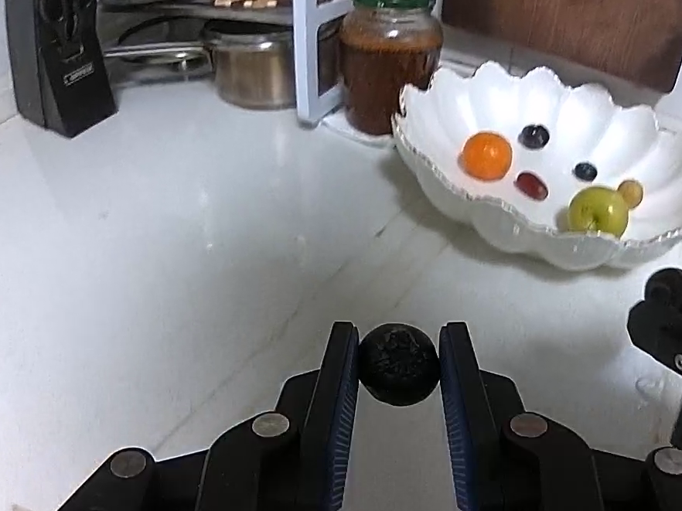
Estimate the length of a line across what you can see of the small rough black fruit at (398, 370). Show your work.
Physical size ≈ 2.2 cm
Opposite edges: (398, 323), (398, 407)
Size in the image = 407 - 323 = 84 px
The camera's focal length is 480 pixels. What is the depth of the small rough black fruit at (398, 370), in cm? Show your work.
Distance from the camera = focal length · physical size / size in the image = 480 · 2.2 / 84 = 12.6 cm
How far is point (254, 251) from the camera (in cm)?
34.3
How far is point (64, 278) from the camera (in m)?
0.30
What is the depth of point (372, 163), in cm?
45.1
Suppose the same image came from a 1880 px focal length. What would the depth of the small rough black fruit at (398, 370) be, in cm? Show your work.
Distance from the camera = focal length · physical size / size in the image = 1880 · 2.2 / 84 = 49.2 cm
